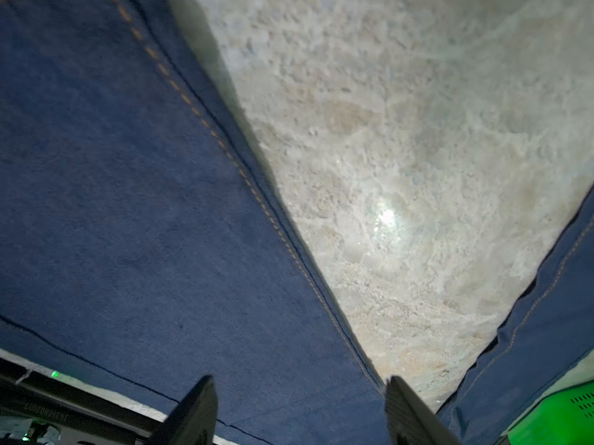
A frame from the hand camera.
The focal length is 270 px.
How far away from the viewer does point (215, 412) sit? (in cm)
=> 9.2
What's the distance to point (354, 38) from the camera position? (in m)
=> 0.092
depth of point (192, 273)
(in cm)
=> 14.3
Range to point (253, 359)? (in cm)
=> 20.8
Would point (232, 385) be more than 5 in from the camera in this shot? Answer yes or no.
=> yes
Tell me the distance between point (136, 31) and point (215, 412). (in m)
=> 0.114
